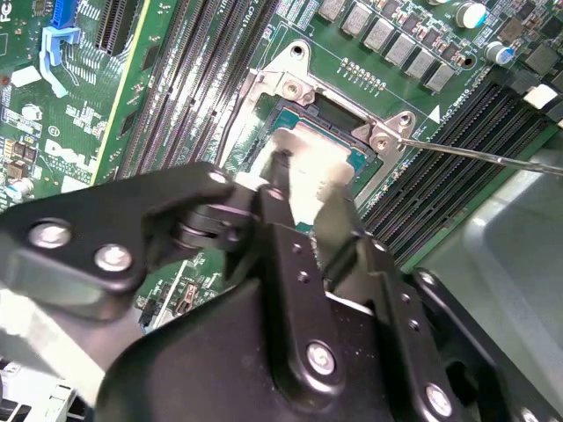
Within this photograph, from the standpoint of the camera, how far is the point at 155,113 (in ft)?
0.501

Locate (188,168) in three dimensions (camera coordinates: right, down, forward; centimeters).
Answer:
(-2.8, -1.2, 10.4)

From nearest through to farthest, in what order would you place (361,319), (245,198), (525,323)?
1. (361,319)
2. (245,198)
3. (525,323)

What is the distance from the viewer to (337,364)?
0.064 meters

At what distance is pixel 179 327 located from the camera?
6.4cm

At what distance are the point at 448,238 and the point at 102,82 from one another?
7.34 inches

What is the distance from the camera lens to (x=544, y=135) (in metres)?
0.155

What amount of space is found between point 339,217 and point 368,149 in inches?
1.77

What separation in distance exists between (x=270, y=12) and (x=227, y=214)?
0.269 feet

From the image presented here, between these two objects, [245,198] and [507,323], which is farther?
[507,323]

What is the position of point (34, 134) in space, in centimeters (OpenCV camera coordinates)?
(-11.7, -3.6, 16.4)

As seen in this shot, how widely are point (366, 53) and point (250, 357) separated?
124 millimetres

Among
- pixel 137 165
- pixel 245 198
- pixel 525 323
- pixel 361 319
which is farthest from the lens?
pixel 137 165

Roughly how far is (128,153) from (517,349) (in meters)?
0.184

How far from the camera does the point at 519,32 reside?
133 millimetres

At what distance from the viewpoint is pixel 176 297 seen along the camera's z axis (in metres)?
0.223

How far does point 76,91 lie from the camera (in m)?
0.152

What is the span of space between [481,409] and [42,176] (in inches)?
8.10

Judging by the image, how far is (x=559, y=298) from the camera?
0.425 ft

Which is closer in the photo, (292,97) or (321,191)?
(292,97)

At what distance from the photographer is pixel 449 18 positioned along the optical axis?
0.131 metres

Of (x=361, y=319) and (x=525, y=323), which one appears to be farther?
(x=525, y=323)

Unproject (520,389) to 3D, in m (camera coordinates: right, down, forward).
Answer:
(0.060, 0.045, 0.086)
